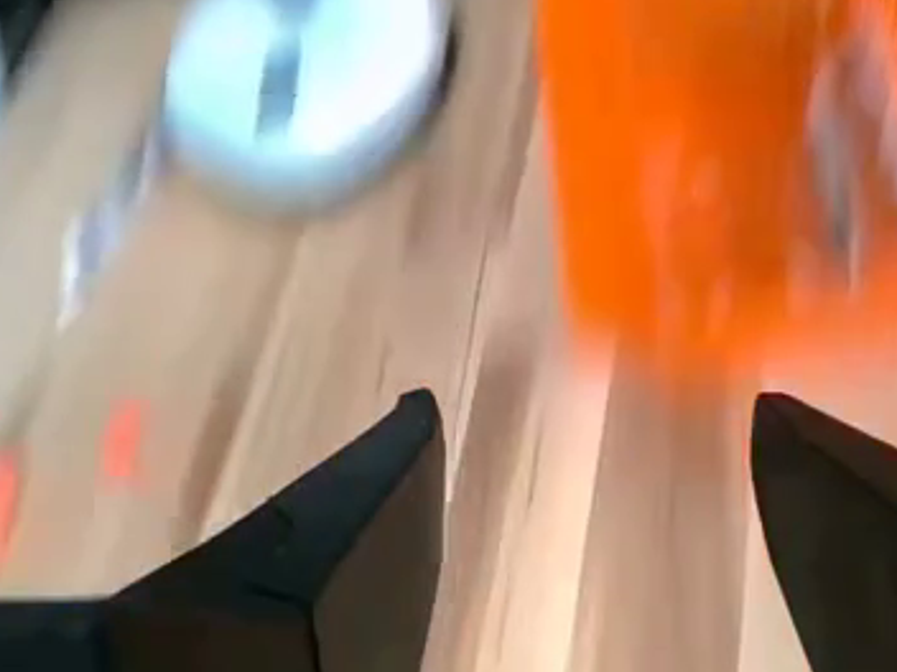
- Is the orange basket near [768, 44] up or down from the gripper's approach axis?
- up
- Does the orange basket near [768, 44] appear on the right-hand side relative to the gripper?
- yes
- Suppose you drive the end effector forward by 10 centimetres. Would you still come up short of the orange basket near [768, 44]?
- yes
